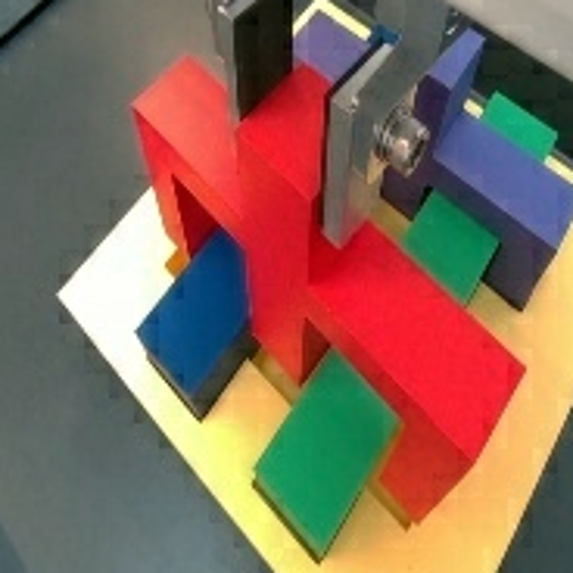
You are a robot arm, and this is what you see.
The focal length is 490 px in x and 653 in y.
Has the board seen at 552,409 got more than 0.11 metres of space between it and the camera? (Y/N)
Y
Depth estimate for the point at 568,23, please. Use a full sentence.
The picture puts the point at 568,23 at a depth of 0.063 metres.
From the camera's point of view, is the point at 521,412 or the point at 244,7 farther away? Use a full sentence.
Depth comparison of the point at 244,7 and the point at 521,412: the farther is the point at 521,412.
camera to the point at 558,269 distance pls
Use a full sentence.
The distance from the camera to the point at 558,269 is 0.257 metres.
which of the point at 446,269 and the point at 172,518 does the camera see from farther away
Use a full sentence.
Of the point at 446,269 and the point at 172,518, the more remote from the camera is the point at 172,518.
Could you work out the distance between the board seen at 552,409 and the point at 244,7? Use a full sentence.
Taking depth into account, the board seen at 552,409 and the point at 244,7 are 0.198 metres apart.
